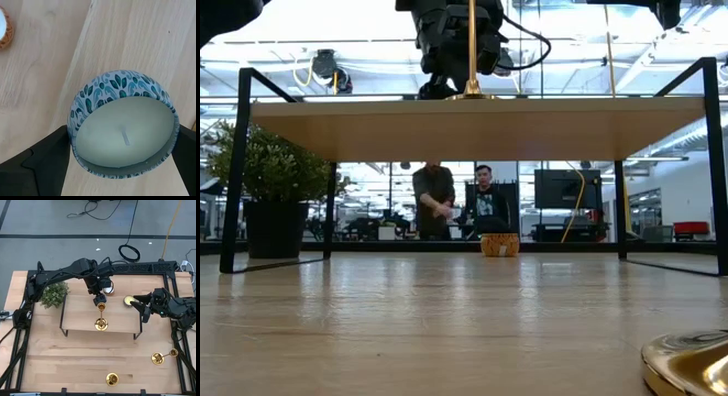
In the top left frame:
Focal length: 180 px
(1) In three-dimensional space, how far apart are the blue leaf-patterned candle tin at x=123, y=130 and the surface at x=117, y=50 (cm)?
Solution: Roughly 6.9 cm in a straight line.
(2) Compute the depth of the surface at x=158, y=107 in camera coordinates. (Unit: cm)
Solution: The surface at x=158, y=107 sits about 9.2 cm away.
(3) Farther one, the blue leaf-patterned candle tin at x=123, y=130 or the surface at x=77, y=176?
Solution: It's the surface at x=77, y=176.
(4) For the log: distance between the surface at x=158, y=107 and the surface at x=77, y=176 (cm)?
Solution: Roughly 9.3 cm.
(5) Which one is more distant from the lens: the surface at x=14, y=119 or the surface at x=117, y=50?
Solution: The surface at x=14, y=119 is farther.
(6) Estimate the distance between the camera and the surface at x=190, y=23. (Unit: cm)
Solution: Roughly 15.3 cm from the viewpoint.
